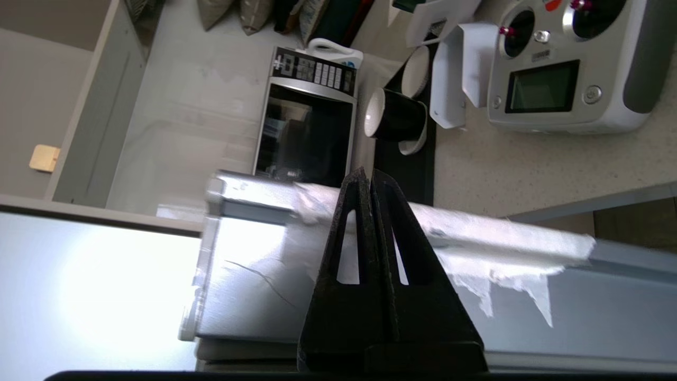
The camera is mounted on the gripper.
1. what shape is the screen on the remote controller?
It's a rectangle.
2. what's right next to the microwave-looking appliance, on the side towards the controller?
a dark cup with a white inside
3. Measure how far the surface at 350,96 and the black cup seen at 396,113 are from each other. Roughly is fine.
~441 mm
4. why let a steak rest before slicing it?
Resting helps it hold on to its juices when you cut it.
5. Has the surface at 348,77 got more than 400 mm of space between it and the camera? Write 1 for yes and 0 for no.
1
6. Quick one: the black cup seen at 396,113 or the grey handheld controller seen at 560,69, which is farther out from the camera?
The black cup
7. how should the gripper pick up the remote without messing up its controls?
grip the body, avoid the sticks
